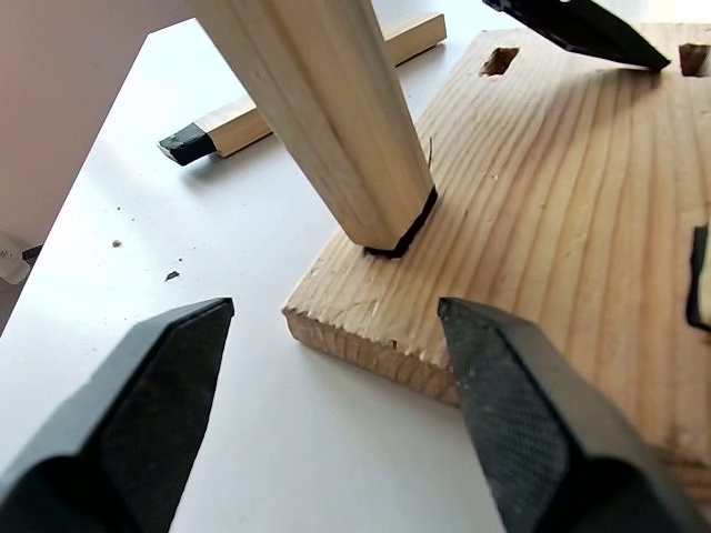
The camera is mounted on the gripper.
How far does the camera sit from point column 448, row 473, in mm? 92mm
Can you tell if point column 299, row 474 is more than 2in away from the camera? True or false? true
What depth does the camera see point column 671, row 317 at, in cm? 8.9cm
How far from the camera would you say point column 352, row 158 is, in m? 0.100m
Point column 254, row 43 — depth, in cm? 8.0cm
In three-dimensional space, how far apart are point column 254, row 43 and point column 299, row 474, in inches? 4.5in
